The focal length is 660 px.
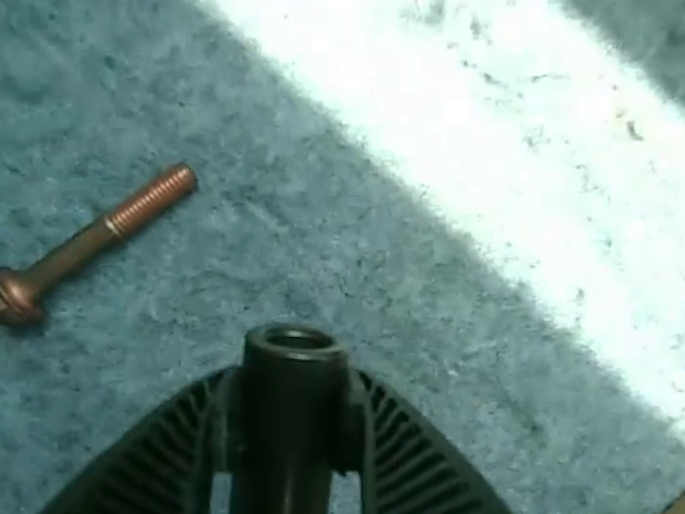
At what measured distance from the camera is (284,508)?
12.3cm

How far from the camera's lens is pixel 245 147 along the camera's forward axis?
0.674 ft

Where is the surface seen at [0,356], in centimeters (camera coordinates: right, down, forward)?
(-11.2, 3.3, 21.4)

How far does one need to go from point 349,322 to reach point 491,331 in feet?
0.15

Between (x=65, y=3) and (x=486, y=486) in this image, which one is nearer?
(x=486, y=486)

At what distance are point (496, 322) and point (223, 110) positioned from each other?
0.11m

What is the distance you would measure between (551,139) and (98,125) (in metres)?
0.14

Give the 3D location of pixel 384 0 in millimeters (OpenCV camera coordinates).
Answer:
(12, -77, 200)

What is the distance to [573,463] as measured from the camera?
0.23m

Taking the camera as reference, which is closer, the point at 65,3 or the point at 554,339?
the point at 65,3

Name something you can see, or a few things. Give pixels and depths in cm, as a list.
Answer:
- dark sleeve [286,462]: 12.1 cm
- single copper-coloured bolt [88,245]: 20.1 cm

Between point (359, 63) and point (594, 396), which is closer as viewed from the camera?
point (359, 63)

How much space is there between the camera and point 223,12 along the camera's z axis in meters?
0.20

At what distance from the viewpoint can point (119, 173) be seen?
20.5cm

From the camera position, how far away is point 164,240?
210 mm

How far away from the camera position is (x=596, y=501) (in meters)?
0.23

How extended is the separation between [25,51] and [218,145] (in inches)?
2.50

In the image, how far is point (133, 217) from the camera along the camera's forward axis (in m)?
0.20
